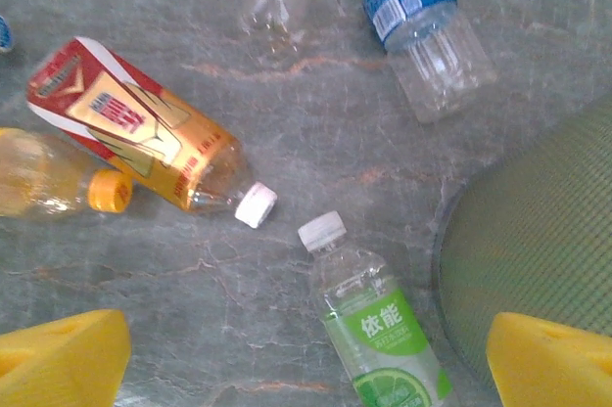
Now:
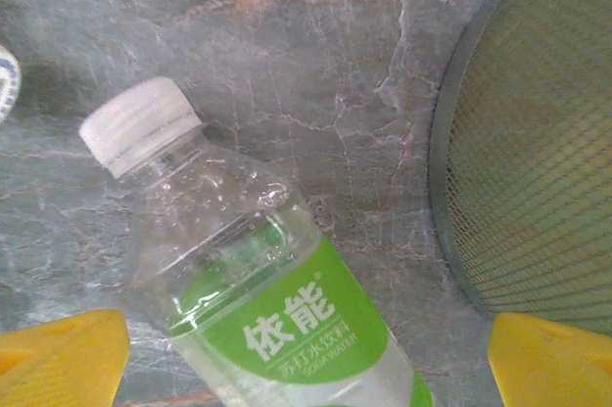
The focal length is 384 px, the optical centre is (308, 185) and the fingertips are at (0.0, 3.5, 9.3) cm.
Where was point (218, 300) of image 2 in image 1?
[351, 304]
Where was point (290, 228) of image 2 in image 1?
[384, 279]
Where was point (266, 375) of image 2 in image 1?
[369, 345]
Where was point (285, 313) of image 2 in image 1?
[380, 316]
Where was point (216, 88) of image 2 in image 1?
[347, 216]
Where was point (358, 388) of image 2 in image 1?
[410, 362]
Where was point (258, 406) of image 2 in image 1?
[363, 361]
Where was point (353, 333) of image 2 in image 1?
[410, 332]
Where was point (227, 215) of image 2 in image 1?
[359, 269]
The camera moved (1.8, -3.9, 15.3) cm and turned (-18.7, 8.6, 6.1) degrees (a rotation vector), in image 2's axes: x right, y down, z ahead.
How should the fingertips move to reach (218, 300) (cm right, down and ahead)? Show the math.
Match in image 1: (351, 304)
Lens distortion: small
With the camera's turn undone = (351, 304) rotated by (18.7, -8.6, -6.1) degrees = (297, 173)
Disparity in y = 173 - 300 = -127 px
Pixels from centre = 173 - 185 = -12 px
Depth = (focal length * move down - pixels from centre * move ahead) / disparity = (384 * (-3.9) - (-12) * 15.3) / (-127) = (-1497.6 - (-183.6)) / (-127) = -1314 / (-127) = 10.3 cm
Right of the camera = (x - centre x) * depth / focal length = (218 - 308) * 10.3 / 384 = -2.4 cm
Down from the camera = (y - centre y) * depth / focal length = (300 - 185) * 10.3 / 384 = 3.1 cm
Offset = (right, down, depth) - fingertips = (-2.4, 3.1, 10.3) - (0.0, 3.5, 9.3) = (-2.4, -0.4, 1.0) cm
Is that point where the fingertips would close? maybe
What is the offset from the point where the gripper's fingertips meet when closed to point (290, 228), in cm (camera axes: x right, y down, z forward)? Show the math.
Match in image 1: (384, 279)
Lens distortion: small
With the camera's turn undone = (384, 279) rotated by (18.7, -8.6, -6.1) degrees = (327, 146)
Disparity in y = 146 - 228 = -82 px
Pixels from centre = 146 - 185 = -39 px
Depth = (focal length * move down - pixels from centre * move ahead) / disparity = (384 * (-3.9) - (-39) * 15.3) / (-82) = (-1497.6 - (-596.7)) / (-82) = -900.9 / (-82) = 11.0 cm
Right of the camera = (x - centre x) * depth / focal length = (290 - 308) * 11.0 / 384 = -0.5 cm
Down from the camera = (y - centre y) * depth / focal length = (228 - 185) * 11.0 / 384 = 1.2 cm
Offset = (right, down, depth) - fingertips = (-0.5, 1.2, 11.0) - (0.0, 3.5, 9.3) = (-0.5, -2.3, 1.7) cm
Is that point where the fingertips would close? no
